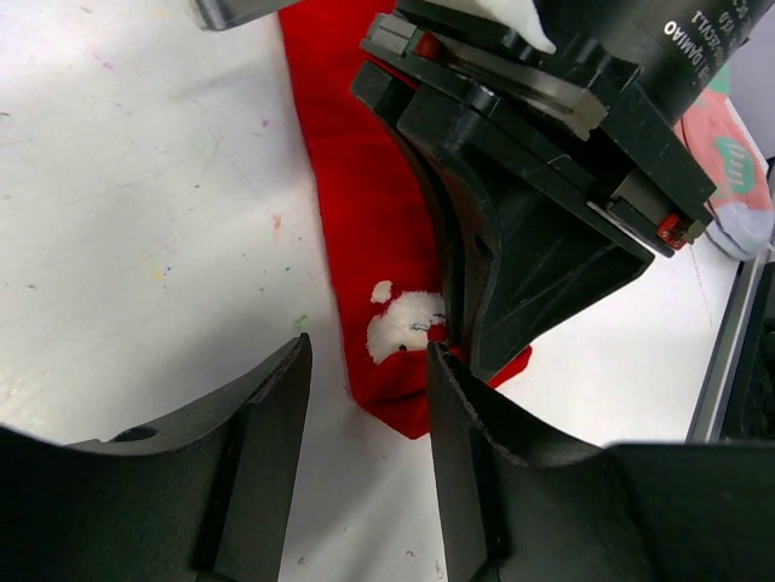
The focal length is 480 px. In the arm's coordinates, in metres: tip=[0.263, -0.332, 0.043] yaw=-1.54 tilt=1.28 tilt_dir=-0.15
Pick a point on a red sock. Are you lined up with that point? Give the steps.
Red sock: pixel (385, 278)
Spot straight below the gripper: (324, 367)
Offset right in the image ≈ 0.019 m
Offset up in the image ≈ 0.036 m
Image right, in the arm's axes = (cos(yaw), sin(yaw)) = (cos(-1.54), sin(-1.54)) = (0.031, -1.000)
Image up, in the arm's axes = (-sin(yaw), cos(yaw)) = (1.000, 0.031)
Move = offset right × image right + offset up × image up = 0.019 × (0.031, -1.000) + 0.036 × (1.000, 0.031) = (0.037, -0.018) m
Goal = tip + move = (0.263, -0.332) + (0.037, -0.018) = (0.300, -0.350) m
Length of the move = √(0.037² + (-0.018)²) = 0.041 m
Lined up (within 0.02 m)? 0.041 ≥ 0.02, so no
